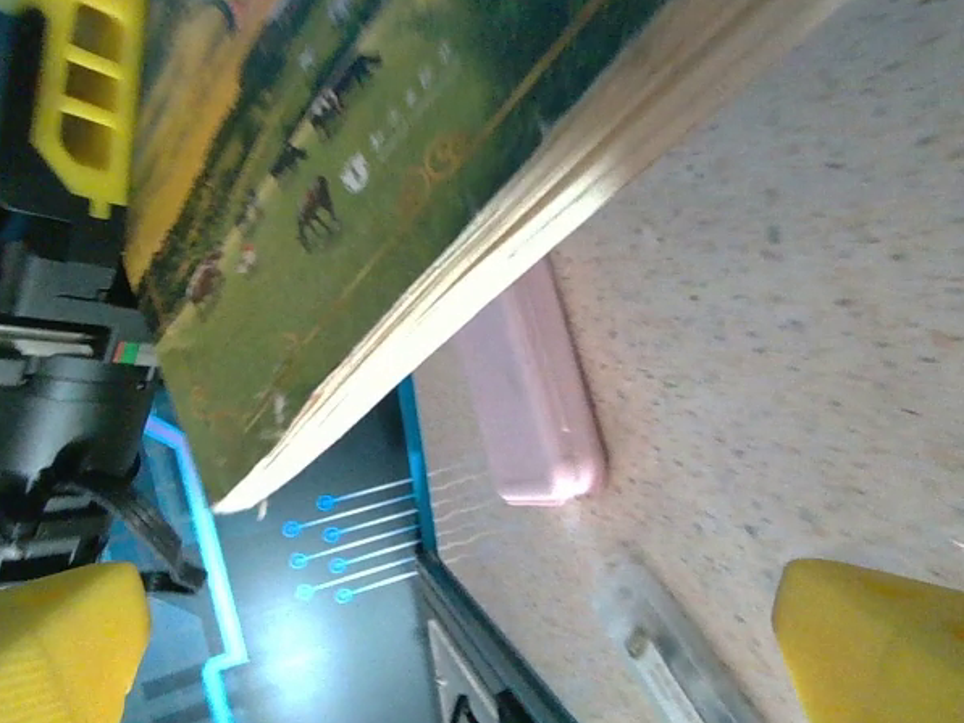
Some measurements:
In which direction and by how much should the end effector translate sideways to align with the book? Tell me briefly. For the book: 0.012 m left.
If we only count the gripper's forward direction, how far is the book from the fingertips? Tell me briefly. About 0.023 m.
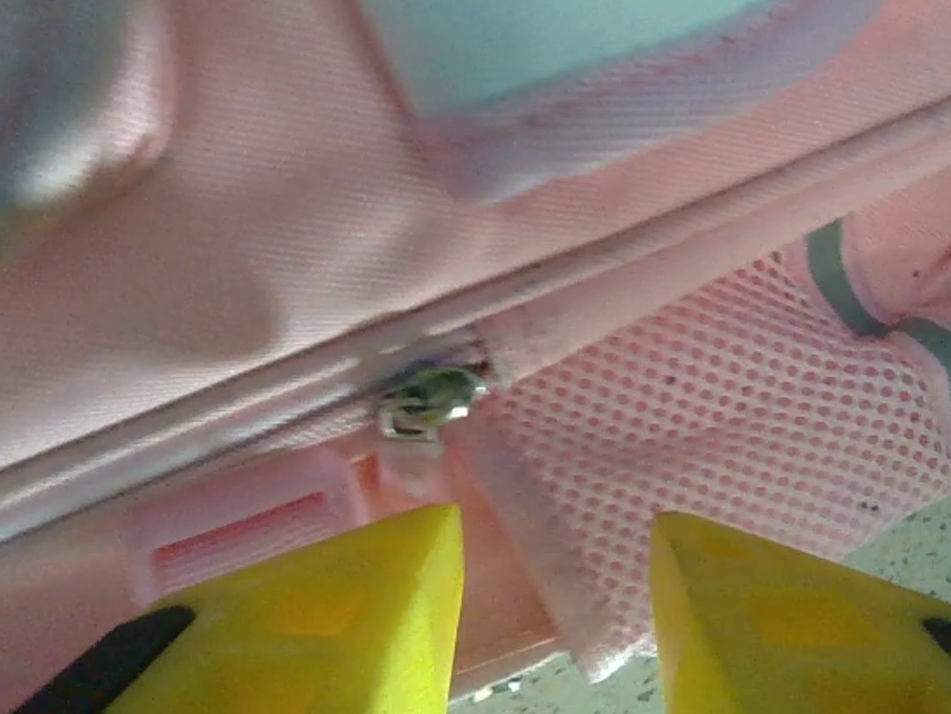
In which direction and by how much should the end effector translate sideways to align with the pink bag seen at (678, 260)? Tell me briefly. For the pink bag: 0.019 m right.
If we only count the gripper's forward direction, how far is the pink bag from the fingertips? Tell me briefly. About 0.029 m.
